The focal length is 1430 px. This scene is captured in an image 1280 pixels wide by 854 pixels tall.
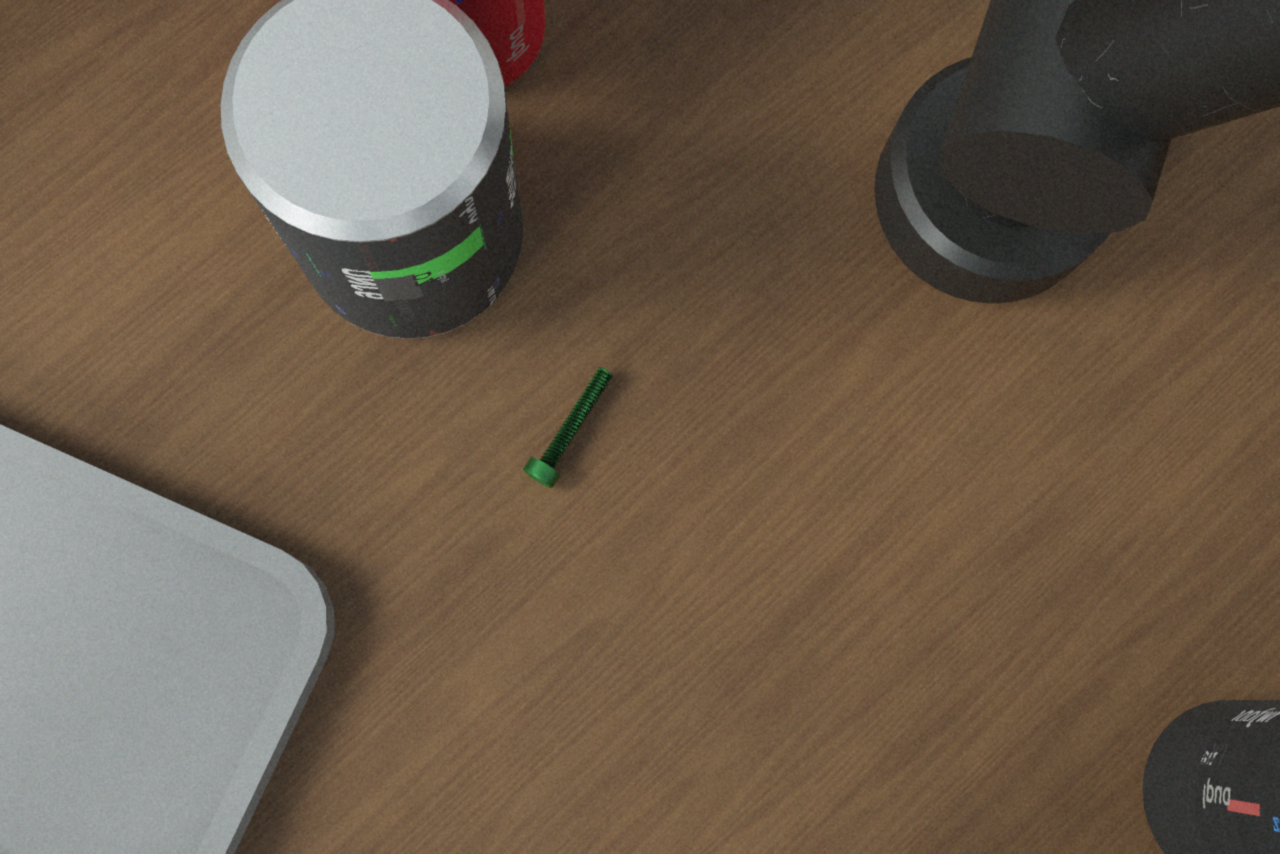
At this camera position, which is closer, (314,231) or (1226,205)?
(314,231)

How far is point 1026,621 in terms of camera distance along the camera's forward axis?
18.13 inches

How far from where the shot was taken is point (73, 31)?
0.49 meters

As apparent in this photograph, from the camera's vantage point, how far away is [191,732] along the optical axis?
17.40 inches

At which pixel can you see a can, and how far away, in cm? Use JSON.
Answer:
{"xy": [380, 157], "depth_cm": 36.6}

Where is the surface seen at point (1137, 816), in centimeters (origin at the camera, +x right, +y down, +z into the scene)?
(15.7, 12.3, 45.0)

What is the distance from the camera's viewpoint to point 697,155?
1.595 feet

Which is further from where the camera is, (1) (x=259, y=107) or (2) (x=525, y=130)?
(2) (x=525, y=130)

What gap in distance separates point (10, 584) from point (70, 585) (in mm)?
19

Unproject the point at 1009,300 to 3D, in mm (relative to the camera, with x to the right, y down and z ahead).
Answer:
(123, -42, 474)

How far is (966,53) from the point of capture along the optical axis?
497 millimetres

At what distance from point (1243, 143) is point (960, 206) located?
0.12 meters

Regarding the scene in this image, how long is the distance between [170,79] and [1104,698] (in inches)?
14.61

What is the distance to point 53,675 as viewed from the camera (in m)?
0.44

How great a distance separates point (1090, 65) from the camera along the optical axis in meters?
0.36

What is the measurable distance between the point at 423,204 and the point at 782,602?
0.587 feet

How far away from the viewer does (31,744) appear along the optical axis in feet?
1.44

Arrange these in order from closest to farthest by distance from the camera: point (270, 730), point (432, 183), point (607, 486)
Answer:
point (432, 183) < point (270, 730) < point (607, 486)
